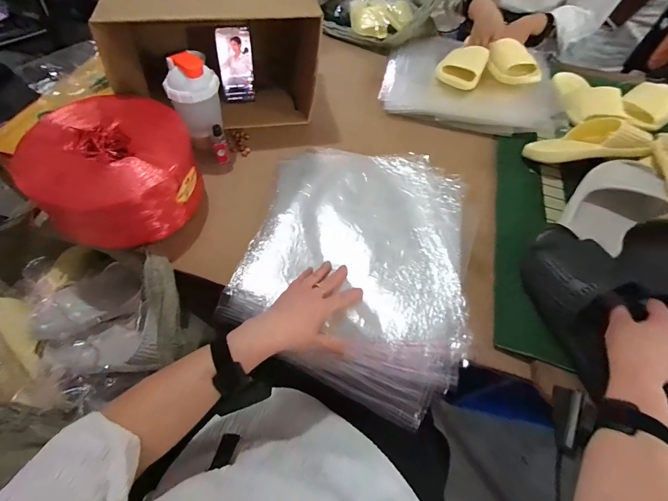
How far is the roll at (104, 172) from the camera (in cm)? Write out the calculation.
Endpoints: (8, 172), (198, 172)
Real size: about 33.9 cm
Size in pixels = 198 - 8 = 190 px
Focal length: about 330 px
Depth = focal length * real size / size in pixels = 330 * 33.9 / 190 = 58.9 cm
